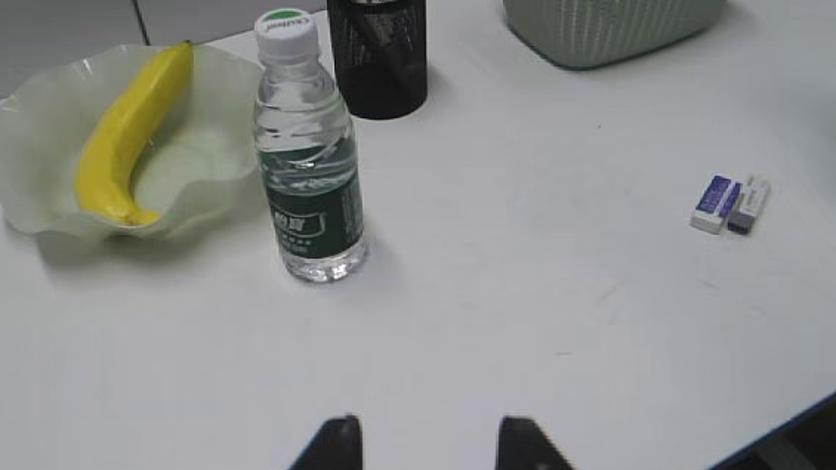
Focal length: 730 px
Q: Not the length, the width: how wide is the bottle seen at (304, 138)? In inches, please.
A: ~2.2 inches.
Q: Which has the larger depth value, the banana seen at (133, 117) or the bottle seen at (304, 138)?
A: The banana.
